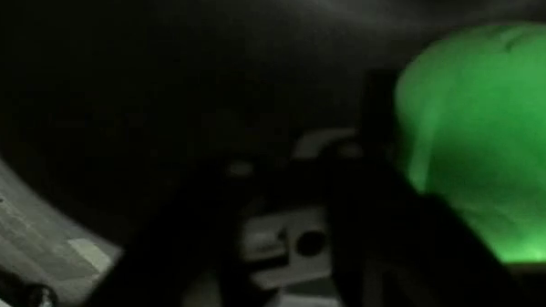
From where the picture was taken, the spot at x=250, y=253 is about eleven centimetres away.
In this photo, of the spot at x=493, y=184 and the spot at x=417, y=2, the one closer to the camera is the spot at x=493, y=184.
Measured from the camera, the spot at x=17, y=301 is two hundred forty-one centimetres away.
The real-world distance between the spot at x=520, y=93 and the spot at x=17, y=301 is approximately two hundred forty-nine centimetres.
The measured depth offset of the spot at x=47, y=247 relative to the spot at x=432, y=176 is two hundred five centimetres.
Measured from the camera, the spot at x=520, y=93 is thirteen centimetres away.
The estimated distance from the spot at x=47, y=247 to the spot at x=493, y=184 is two hundred eighteen centimetres.
